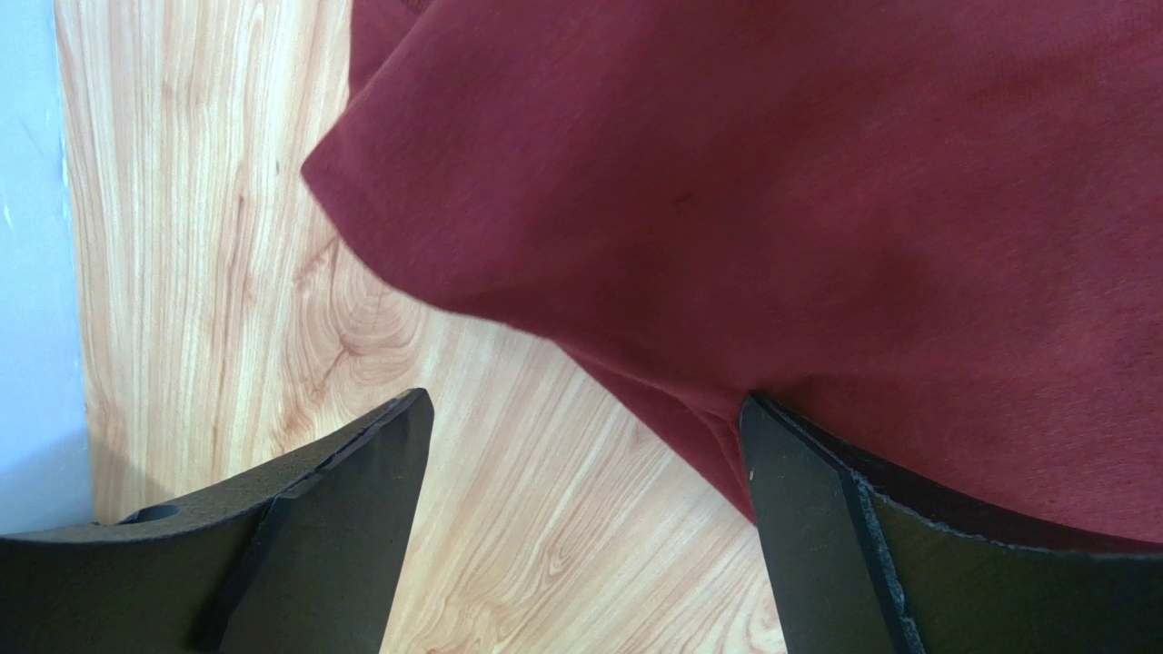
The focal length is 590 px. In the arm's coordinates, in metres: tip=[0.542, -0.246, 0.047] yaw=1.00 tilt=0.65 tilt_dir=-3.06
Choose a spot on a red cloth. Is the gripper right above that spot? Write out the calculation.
Red cloth: pixel (818, 252)
Spot straight below the gripper: (628, 365)
Gap right in the image ≈ 0.049 m
Gap up in the image ≈ 0.046 m
Image right, in the arm's axes = (cos(yaw), sin(yaw)) = (cos(1.00), sin(1.00)) = (0.540, 0.841)
Image up, in the arm's axes = (-sin(yaw), cos(yaw)) = (-0.841, 0.540)
Move = gap right · image right + gap up · image up = 0.049 · (0.540, 0.841) + 0.046 · (-0.841, 0.540) = (-0.012, 0.066) m
Goal = tip + move = (0.542, -0.246) + (-0.012, 0.066) = (0.530, -0.180) m
Length of the move = √((-0.012)² + 0.066²) = 0.067 m
Lined up (within 0.02 m)? 0.067 ≥ 0.02, so no
